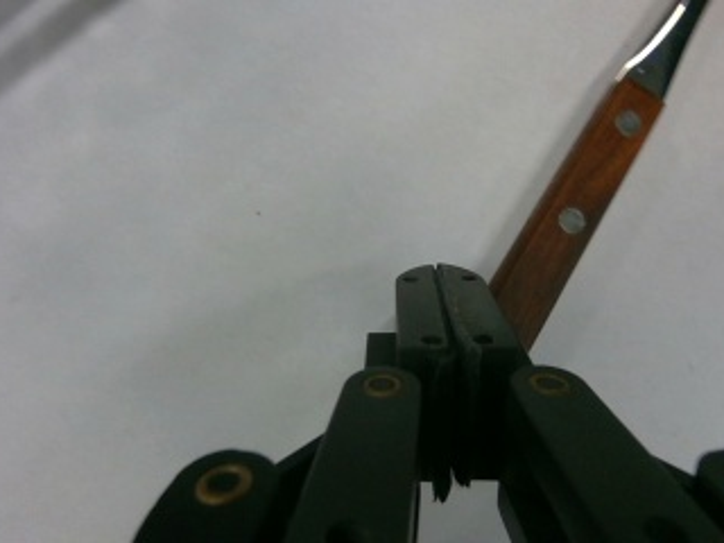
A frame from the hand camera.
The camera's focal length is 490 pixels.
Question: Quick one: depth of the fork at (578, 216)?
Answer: 113 mm.

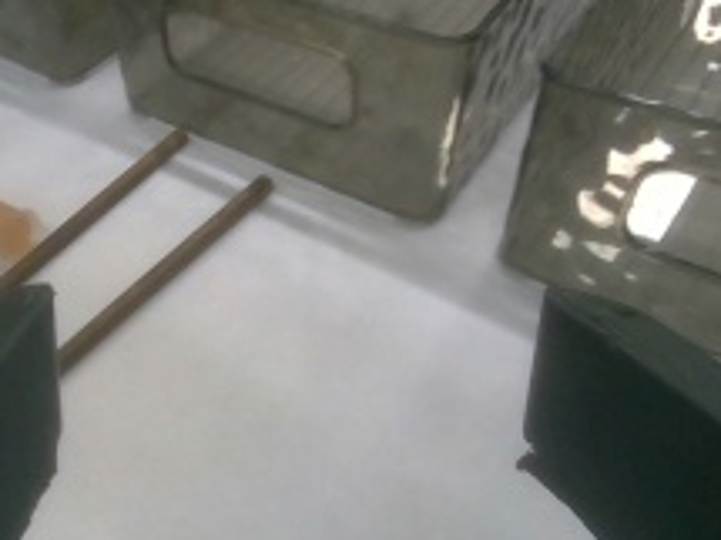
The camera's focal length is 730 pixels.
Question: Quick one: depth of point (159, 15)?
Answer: 267 mm.

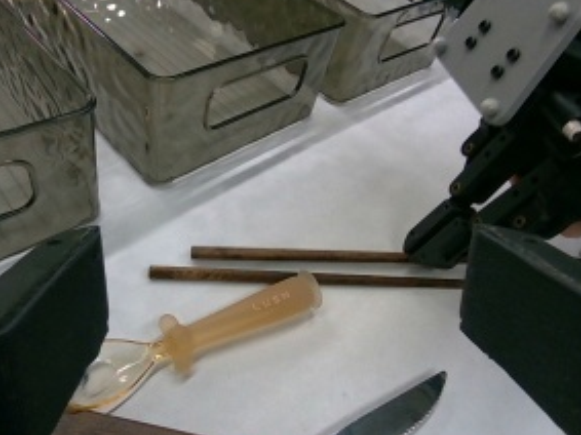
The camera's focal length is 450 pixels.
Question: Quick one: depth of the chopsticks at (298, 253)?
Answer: 254 mm.

